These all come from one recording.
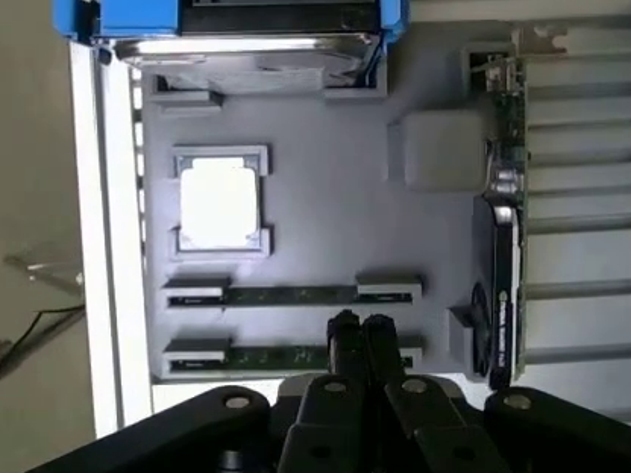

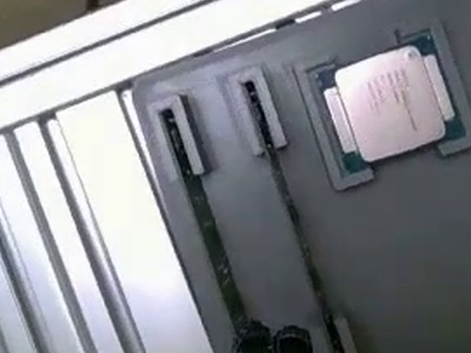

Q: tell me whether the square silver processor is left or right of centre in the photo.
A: Right
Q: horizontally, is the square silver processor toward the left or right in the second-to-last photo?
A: Left
